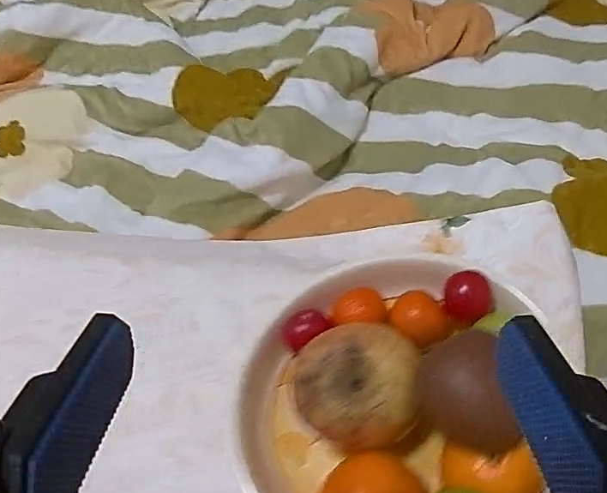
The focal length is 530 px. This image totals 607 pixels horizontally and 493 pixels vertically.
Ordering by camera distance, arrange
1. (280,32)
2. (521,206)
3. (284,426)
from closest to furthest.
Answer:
(284,426), (521,206), (280,32)

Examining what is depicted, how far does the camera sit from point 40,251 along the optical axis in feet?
1.384

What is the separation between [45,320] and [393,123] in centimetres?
53.4

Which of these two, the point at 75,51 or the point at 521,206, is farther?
the point at 75,51

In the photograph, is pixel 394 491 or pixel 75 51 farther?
pixel 75 51

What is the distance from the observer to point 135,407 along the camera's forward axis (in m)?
0.333

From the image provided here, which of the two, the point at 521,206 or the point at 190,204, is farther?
the point at 190,204

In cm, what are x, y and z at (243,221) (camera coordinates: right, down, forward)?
(-6.9, -2.8, 60.8)

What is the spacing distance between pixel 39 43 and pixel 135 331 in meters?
0.760

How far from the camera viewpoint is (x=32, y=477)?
0.229 ft

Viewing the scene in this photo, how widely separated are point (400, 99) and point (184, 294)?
505 millimetres

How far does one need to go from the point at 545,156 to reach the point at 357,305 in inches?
16.65

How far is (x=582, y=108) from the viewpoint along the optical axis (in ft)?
2.178

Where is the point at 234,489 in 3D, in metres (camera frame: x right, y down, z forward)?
(-0.042, 0.149, 0.296)

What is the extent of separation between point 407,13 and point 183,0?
465mm

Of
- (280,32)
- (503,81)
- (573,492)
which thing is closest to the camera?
(573,492)

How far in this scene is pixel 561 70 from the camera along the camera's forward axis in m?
0.710

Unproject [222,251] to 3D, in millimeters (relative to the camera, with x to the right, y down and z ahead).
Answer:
(-63, 5, 408)

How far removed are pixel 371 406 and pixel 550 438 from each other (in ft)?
0.560

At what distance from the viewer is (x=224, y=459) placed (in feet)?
1.009

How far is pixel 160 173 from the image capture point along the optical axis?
2.345 feet

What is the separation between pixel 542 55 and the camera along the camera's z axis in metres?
0.737

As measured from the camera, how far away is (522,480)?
0.229m
